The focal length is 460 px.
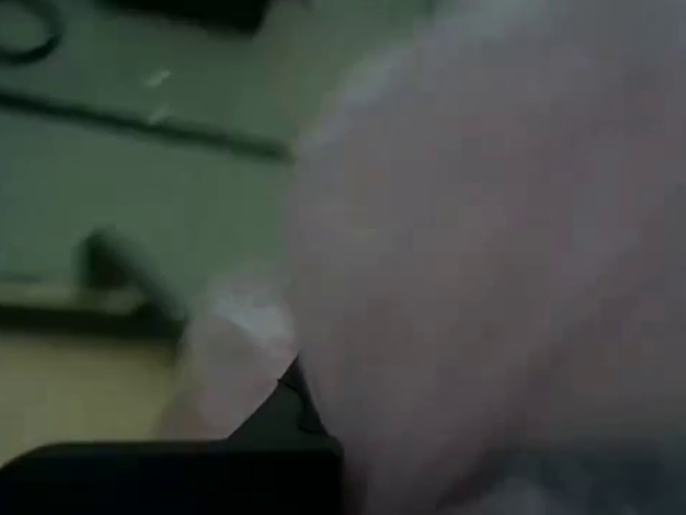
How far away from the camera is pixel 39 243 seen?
113.3 centimetres

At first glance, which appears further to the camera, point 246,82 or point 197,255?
point 246,82

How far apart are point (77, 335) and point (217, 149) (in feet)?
4.41

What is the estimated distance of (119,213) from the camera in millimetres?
1276

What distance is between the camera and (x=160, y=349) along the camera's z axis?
312 millimetres

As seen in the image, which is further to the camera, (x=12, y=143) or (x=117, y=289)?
(x=12, y=143)

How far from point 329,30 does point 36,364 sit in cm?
218.9

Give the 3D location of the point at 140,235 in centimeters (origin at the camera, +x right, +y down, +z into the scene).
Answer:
(-57.9, -6.3, 127.5)

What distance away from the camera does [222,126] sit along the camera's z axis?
1.60m

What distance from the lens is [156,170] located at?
139.9 centimetres

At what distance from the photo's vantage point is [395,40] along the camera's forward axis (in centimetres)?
235.7

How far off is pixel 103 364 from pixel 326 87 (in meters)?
1.84

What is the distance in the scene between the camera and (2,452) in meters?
0.25

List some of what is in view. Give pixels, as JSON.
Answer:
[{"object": "bag", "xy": [528, 243]}]

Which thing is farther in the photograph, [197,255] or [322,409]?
[197,255]

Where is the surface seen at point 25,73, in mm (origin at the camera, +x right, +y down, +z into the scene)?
(-991, -573, 1349)

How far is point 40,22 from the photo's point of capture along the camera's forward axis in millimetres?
1463

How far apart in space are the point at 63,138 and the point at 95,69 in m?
0.32
